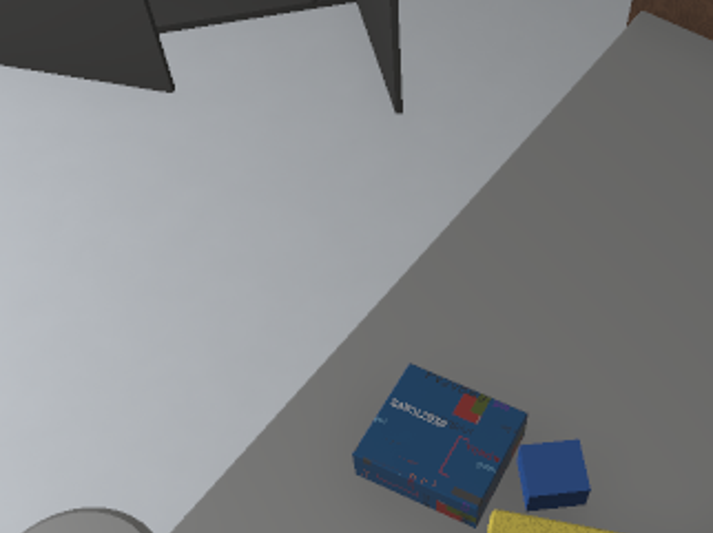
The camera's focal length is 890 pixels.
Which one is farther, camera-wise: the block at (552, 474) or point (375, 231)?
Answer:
point (375, 231)
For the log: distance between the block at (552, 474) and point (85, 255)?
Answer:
4.1ft
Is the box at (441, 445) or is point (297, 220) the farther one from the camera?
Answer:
point (297, 220)
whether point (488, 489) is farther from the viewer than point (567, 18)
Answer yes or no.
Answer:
no
